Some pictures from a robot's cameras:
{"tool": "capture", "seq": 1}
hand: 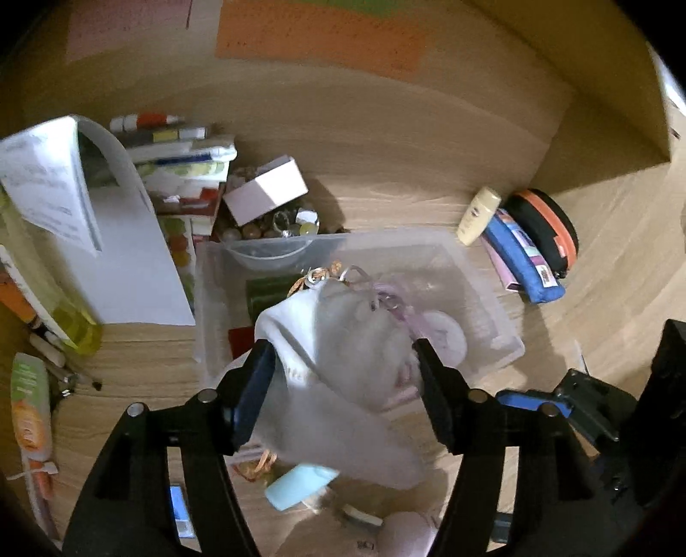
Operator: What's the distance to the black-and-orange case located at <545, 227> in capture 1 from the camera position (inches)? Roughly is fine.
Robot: 12
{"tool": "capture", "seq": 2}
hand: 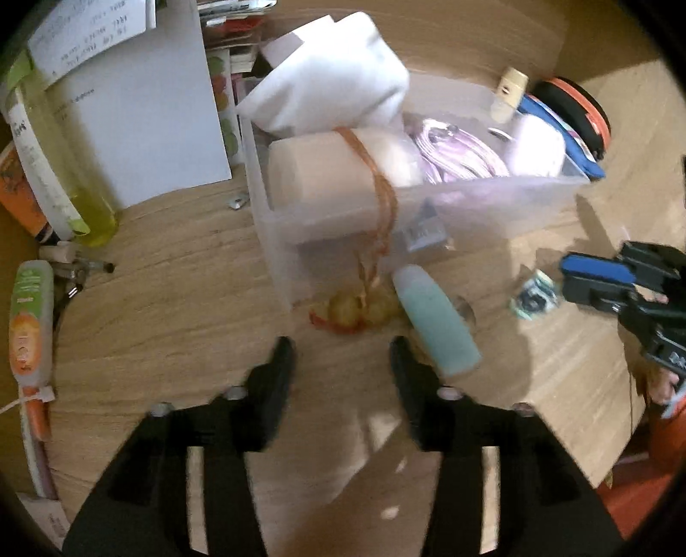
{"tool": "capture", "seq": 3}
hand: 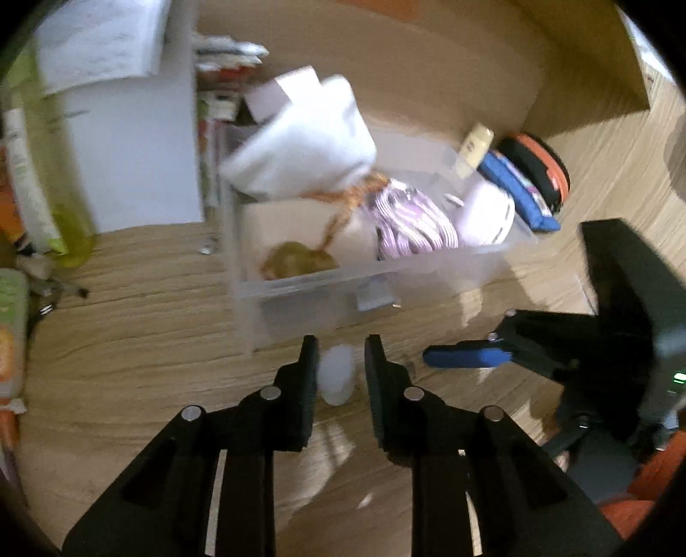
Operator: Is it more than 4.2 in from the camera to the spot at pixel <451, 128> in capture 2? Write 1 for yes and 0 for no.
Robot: 1
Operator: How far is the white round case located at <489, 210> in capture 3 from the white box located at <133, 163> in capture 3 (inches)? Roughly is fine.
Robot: 11
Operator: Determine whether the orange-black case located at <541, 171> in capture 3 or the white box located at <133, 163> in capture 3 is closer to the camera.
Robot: white box
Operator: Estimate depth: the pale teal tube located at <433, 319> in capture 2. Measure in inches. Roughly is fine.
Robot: 5
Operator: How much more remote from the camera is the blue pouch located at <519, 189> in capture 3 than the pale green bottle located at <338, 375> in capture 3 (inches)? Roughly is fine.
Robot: 8
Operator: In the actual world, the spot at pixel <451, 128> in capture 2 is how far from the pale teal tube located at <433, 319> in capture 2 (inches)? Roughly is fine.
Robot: 7
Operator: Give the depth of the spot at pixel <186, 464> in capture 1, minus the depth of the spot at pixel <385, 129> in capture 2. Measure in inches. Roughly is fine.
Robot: -3
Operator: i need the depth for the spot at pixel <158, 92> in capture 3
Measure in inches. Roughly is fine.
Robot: 4
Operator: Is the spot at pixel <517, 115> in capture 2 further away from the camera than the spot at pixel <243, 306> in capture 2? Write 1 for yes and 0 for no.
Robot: 1
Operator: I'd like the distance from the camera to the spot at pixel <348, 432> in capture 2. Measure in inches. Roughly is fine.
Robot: 5
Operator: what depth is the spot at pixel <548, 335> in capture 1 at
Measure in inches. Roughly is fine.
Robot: 12
